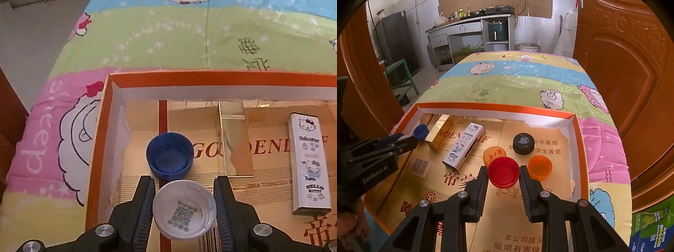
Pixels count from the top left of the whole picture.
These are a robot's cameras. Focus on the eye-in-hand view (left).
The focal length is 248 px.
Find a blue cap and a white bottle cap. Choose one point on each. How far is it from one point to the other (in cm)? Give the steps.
Blue cap: pixel (170, 156), depth: about 15.5 cm
White bottle cap: pixel (184, 210), depth: about 11.6 cm
Difference across the image: about 2.3 cm
Depth difference = 15.5 - 11.6 = 3.9 cm
Distance = sqrt(difference across the image^2 + depth difference^2) = sqrt(2.3^2 + 3.9^2) = 4.5 cm
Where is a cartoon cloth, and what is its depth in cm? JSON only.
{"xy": [223, 25], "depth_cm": 27.2}
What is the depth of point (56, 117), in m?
0.187
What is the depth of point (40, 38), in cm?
116.7
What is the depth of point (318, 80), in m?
0.183
